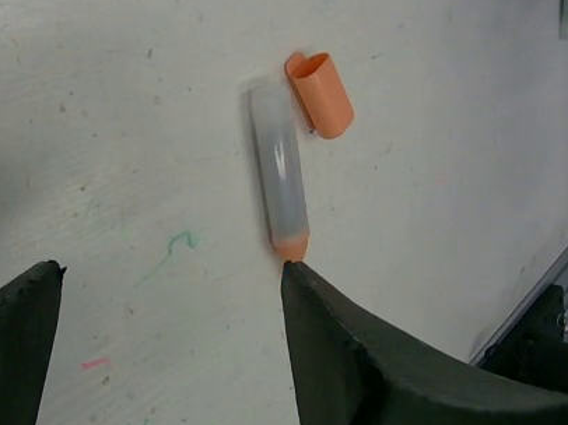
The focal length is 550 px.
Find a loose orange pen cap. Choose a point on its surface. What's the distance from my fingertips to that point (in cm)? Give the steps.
Where the fingertips would meet: pixel (178, 267), depth ≈ 14.8 cm
Loose orange pen cap: pixel (321, 95), depth ≈ 26.6 cm
Ahead = object depth − fingertip depth = 26.6 − 14.8 = 11.8 cm
Right of the fingertips ≈ 6.3 cm
Down from the fingertips ≈ -6.4 cm
Straight-line distance = √(ahead² + right² + down²) = √(11.8² + 6.3² + (-6.4)²) = 14.8 cm
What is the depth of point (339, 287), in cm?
32.1
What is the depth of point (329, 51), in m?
0.292
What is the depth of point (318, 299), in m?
0.111
